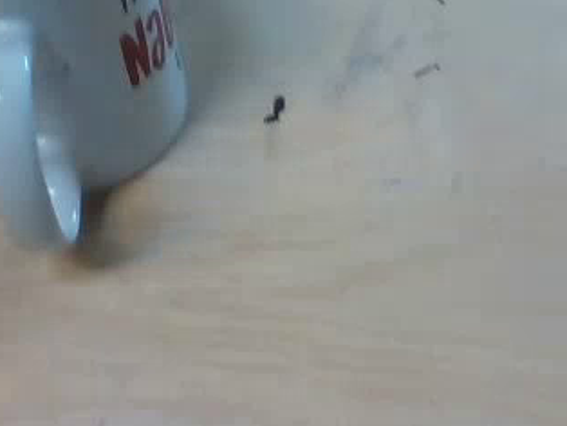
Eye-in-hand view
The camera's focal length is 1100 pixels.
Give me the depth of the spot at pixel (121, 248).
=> Estimated at 359 mm.
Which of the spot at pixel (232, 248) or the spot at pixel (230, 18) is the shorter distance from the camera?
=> The spot at pixel (232, 248) is closer.
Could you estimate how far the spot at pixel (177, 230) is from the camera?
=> 362 mm or so.
